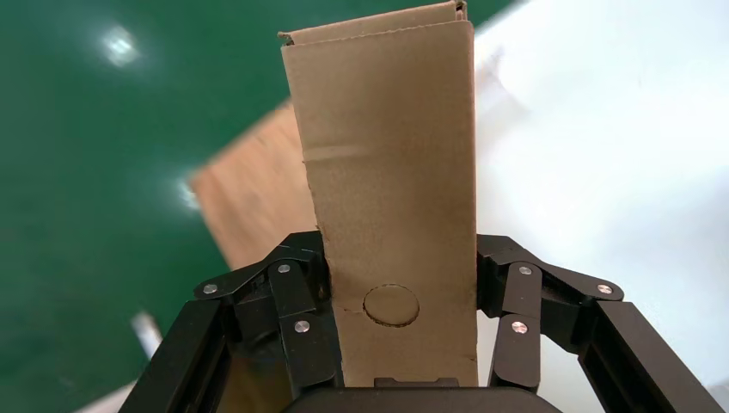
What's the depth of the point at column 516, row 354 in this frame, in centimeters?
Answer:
8.8 cm.
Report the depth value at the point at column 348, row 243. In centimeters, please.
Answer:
13.3 cm.
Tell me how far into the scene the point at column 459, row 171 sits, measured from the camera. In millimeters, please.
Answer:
117 mm.
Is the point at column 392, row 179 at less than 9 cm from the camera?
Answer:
Nope.
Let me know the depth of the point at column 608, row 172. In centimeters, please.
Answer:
49.5 cm.
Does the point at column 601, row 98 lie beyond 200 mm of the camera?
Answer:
Yep.
